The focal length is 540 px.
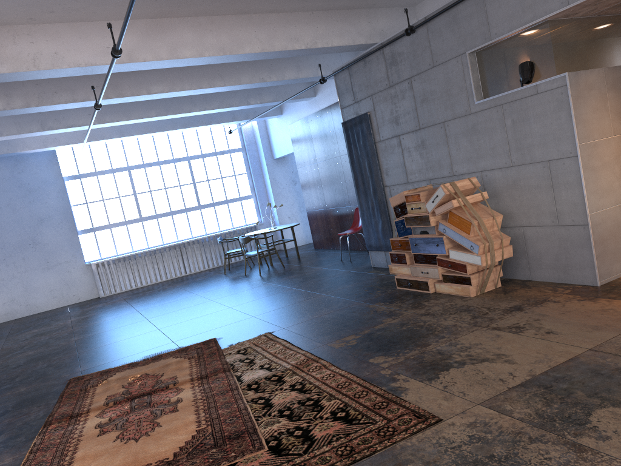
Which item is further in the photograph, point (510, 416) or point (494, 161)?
point (494, 161)

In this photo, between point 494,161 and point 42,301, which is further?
point 42,301

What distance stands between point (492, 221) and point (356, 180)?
3.40m

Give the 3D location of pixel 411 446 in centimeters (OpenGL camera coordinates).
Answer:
(45, -117, -311)

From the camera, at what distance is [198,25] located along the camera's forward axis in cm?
683

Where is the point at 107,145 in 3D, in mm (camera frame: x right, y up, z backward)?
(-5580, 2441, -13271)

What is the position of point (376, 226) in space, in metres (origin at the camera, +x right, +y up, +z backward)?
(0.71, 0.31, -8.79)

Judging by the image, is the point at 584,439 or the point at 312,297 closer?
the point at 584,439

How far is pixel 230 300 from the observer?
8.94m

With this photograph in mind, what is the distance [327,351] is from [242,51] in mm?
4225

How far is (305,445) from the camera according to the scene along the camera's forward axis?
11.0 ft

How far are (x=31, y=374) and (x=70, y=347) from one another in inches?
43.0

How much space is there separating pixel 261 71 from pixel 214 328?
453cm

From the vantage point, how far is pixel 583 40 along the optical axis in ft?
18.3

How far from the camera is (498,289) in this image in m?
6.13

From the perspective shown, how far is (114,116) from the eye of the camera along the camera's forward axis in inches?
391

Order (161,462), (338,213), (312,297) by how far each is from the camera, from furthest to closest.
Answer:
(338,213), (312,297), (161,462)

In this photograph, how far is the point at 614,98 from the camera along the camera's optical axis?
552 cm

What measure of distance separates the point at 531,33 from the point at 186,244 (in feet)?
34.0

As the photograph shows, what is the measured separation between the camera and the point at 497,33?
579 cm

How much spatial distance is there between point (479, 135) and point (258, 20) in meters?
3.33

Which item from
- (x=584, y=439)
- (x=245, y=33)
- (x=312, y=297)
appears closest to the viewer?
(x=584, y=439)

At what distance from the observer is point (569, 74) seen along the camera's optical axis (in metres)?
5.21
